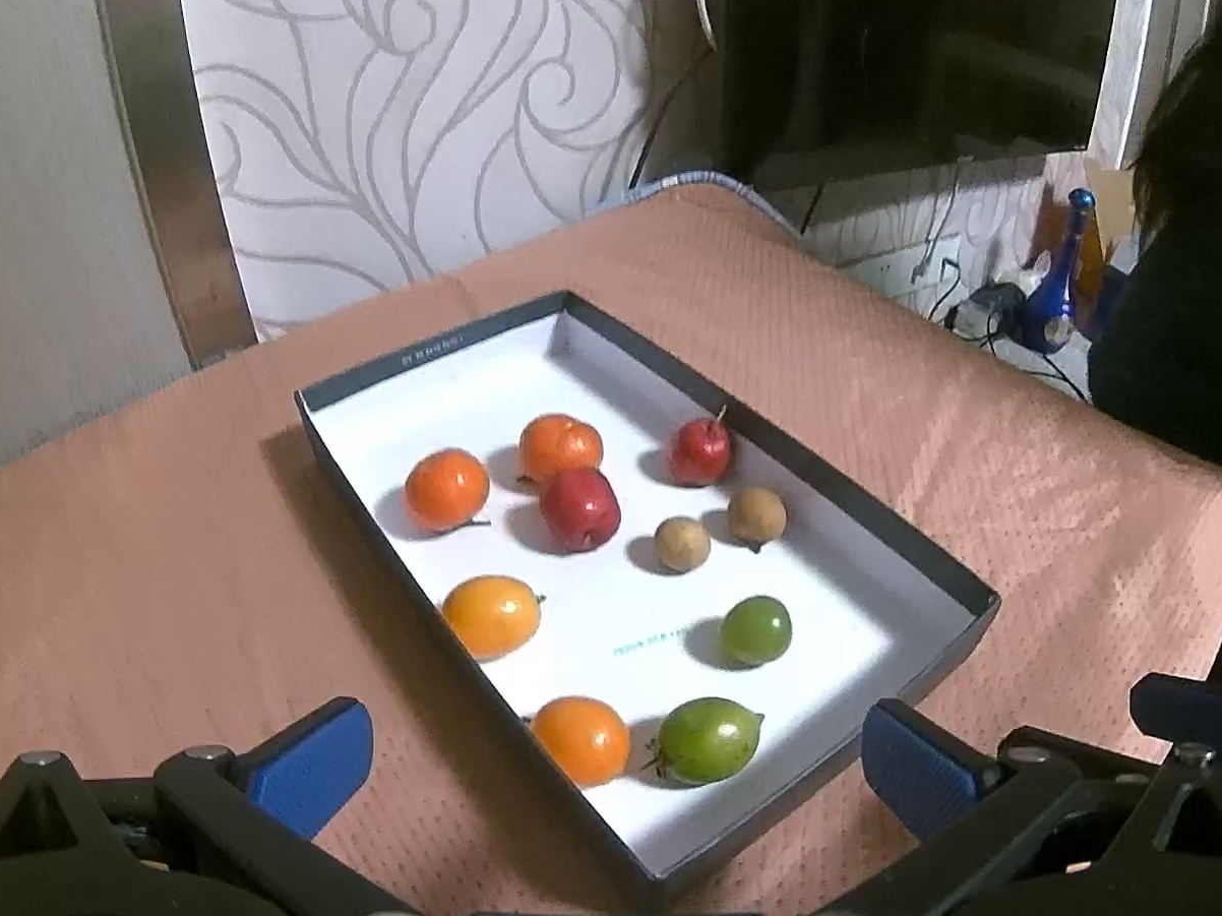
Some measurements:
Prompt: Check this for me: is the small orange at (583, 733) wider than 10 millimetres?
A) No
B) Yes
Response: B

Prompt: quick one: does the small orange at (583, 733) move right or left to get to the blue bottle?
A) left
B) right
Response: B

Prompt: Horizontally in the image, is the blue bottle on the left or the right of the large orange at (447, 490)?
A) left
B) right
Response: B

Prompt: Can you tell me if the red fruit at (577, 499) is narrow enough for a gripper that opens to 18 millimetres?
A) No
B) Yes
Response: A

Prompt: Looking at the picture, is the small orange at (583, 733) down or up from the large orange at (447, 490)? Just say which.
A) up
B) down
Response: B

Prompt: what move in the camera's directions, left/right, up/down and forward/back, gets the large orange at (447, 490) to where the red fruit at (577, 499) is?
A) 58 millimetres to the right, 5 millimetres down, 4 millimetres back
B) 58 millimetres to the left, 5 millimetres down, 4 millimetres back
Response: A

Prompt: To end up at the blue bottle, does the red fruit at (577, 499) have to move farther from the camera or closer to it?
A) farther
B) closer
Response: A

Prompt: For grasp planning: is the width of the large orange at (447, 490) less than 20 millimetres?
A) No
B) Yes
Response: A

